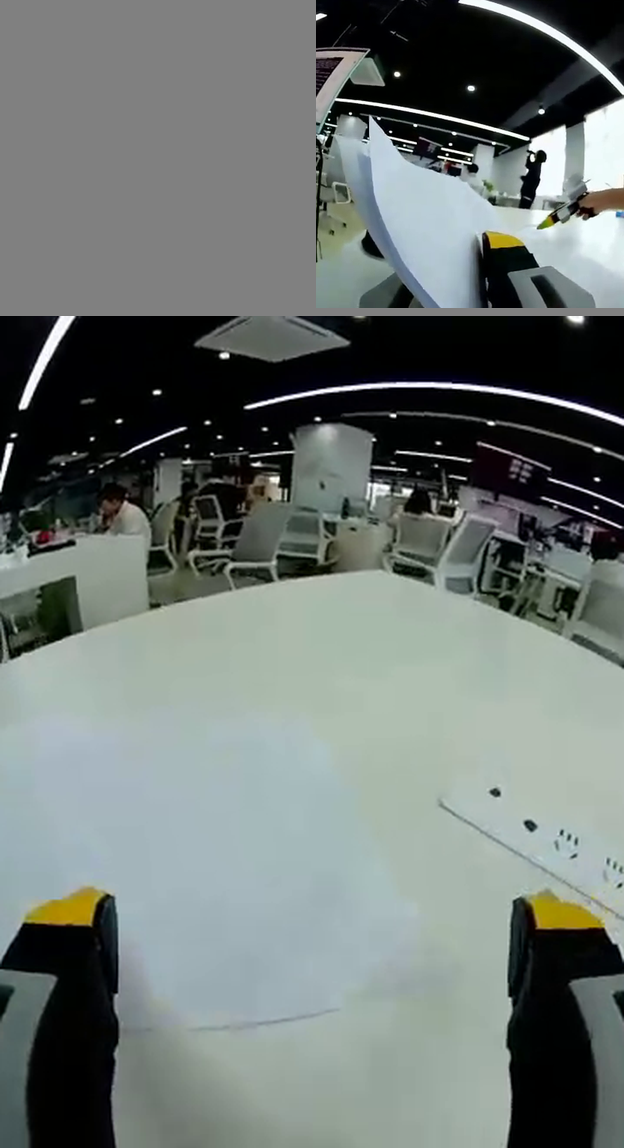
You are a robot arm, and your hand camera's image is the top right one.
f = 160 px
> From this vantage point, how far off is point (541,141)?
It's about 4.32 m away.
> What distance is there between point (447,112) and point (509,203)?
The distance is about 3.00 m.
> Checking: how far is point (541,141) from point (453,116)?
I get 2.73 m.
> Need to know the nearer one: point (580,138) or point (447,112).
Point (580,138) is the nearer one.
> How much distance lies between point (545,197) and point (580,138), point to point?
roughly 1.53 m
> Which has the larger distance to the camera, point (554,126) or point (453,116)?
Point (453,116) is the farther one.
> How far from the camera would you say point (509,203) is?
I'd say 3.49 m.
